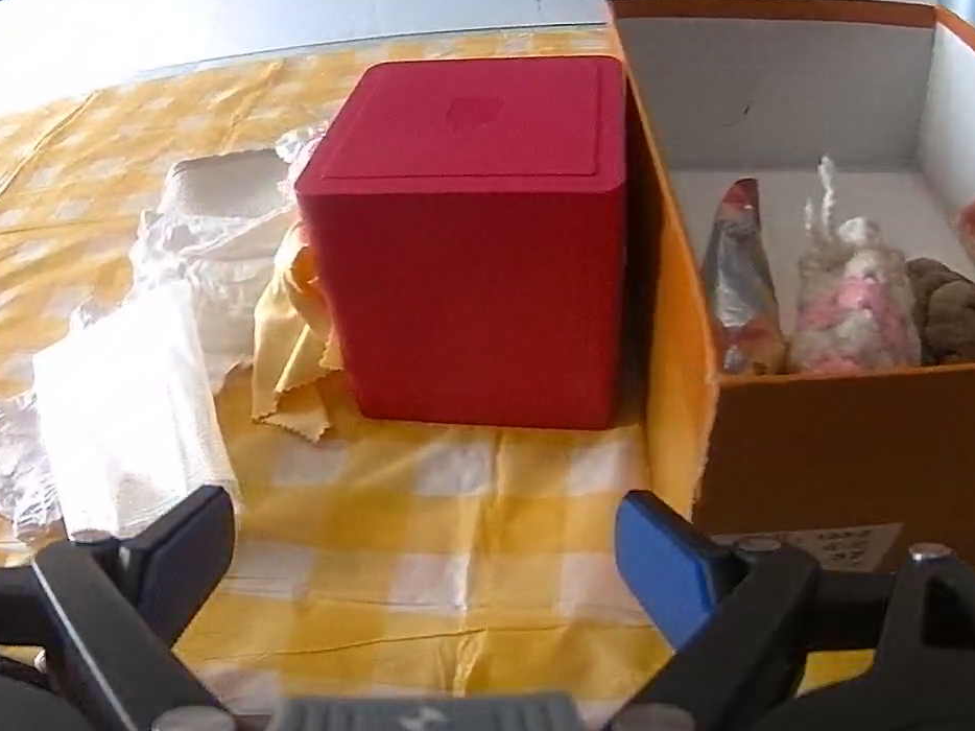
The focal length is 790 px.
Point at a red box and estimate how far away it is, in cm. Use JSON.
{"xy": [481, 250], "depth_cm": 27.6}
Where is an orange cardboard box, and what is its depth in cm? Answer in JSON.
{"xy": [961, 448], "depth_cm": 19.1}
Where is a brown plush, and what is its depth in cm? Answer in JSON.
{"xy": [961, 323], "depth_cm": 26.0}
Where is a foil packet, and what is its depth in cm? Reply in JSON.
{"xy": [747, 270], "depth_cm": 27.0}
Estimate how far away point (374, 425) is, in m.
0.349
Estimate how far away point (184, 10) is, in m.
1.804
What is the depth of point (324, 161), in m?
0.299
